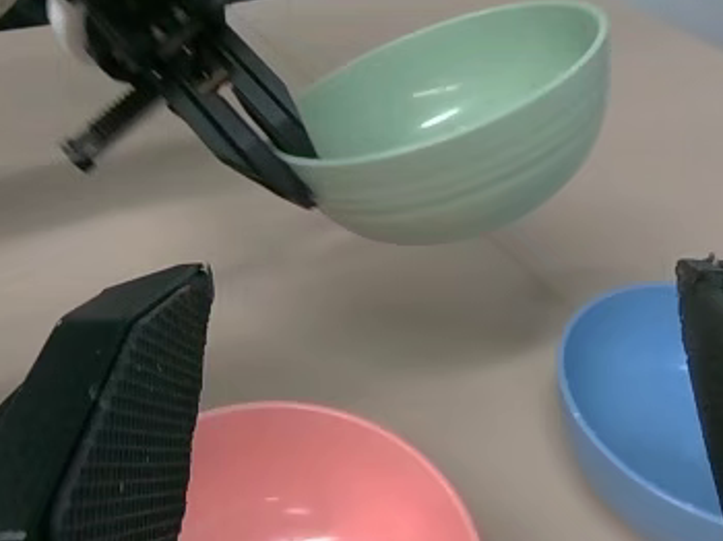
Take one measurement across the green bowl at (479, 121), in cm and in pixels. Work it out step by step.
Physical size ≈ 11.6 cm
Endpoints: (305, 180), (609, 78)
Size in pixels = √((609 - 305)² + (180 - 78)²) = 321 px
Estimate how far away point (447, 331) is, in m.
0.397
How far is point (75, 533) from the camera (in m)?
0.060
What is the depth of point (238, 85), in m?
0.318
